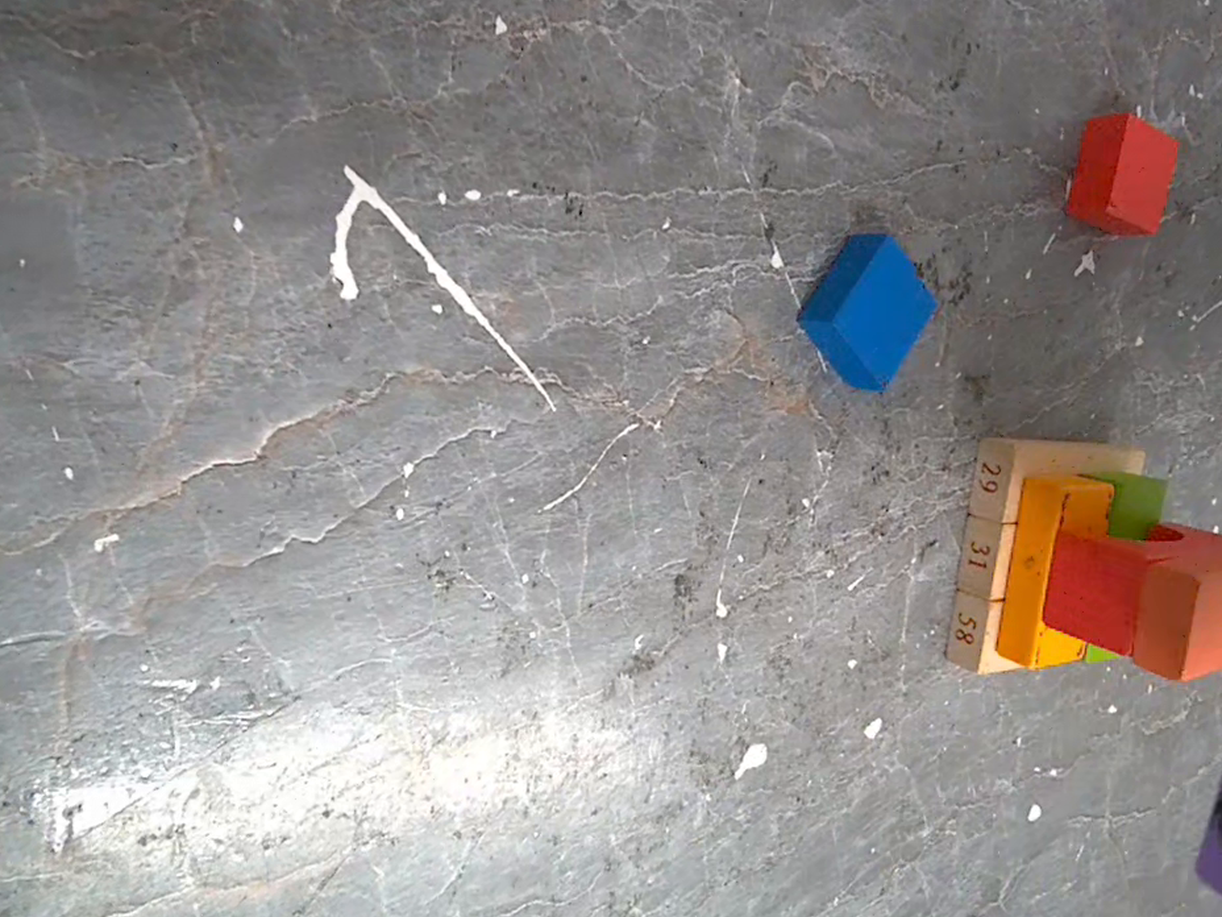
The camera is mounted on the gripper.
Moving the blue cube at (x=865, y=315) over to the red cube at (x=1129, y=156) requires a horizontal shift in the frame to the right.
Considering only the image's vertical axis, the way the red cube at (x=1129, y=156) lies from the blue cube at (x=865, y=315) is up.
